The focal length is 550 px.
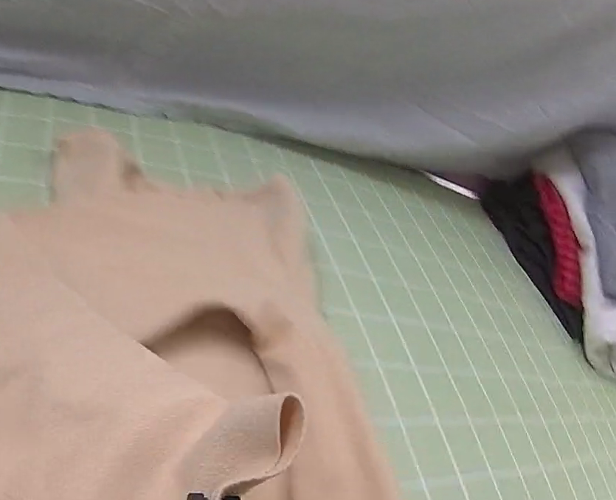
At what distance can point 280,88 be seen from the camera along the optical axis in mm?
536

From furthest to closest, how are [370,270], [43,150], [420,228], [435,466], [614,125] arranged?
1. [614,125]
2. [420,228]
3. [370,270]
4. [43,150]
5. [435,466]

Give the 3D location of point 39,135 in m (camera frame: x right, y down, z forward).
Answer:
(-0.206, -0.101, 0.396)

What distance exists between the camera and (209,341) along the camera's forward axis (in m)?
0.29

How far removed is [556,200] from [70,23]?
604 mm

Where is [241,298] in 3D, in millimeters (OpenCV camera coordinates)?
(-37, 27, 304)

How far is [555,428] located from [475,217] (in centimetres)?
33.5

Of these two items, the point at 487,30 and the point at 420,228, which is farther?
the point at 420,228

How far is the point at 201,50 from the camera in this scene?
48.3 centimetres

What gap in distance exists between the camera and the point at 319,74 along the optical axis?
1.750ft

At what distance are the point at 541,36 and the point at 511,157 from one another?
0.20 metres

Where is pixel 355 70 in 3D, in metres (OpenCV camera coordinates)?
(0.052, -0.183, 0.538)

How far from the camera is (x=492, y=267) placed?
2.075 feet

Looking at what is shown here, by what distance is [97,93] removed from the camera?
473mm

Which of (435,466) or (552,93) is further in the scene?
(552,93)

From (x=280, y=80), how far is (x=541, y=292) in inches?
16.30

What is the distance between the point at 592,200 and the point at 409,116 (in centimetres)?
27.9

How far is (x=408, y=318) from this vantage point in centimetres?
45.3

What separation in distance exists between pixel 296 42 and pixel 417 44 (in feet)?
0.40

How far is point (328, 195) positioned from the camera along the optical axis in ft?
1.77

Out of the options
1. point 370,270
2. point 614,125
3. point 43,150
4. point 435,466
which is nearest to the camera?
point 435,466

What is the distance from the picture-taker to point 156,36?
461 mm
